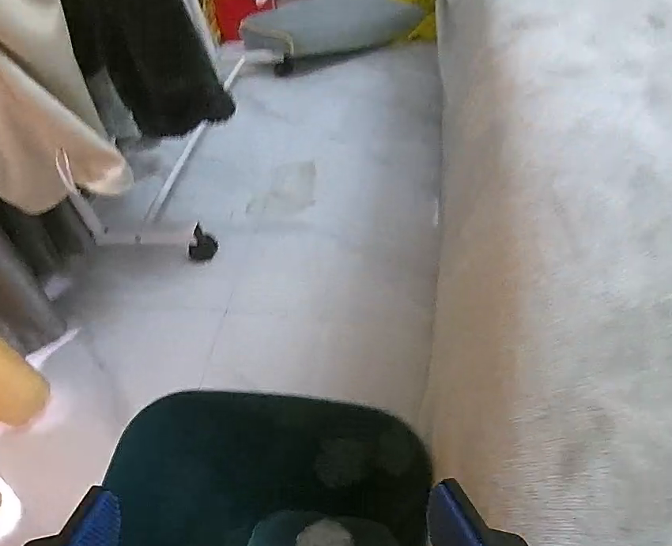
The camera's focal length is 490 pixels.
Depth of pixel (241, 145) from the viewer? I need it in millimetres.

The camera is 1012mm from pixel (241, 145).

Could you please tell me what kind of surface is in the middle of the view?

A pale tiled floor

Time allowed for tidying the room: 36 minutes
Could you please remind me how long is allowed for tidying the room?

36 minutes

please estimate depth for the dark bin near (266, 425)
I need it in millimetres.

Its depth is about 338mm.

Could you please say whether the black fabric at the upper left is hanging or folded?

Hanging

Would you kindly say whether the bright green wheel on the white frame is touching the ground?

The wheel is black, not green.

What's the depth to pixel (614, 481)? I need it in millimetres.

It's roughly 123mm from the lens.

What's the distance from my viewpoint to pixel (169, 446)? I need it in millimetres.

340mm, roughly.

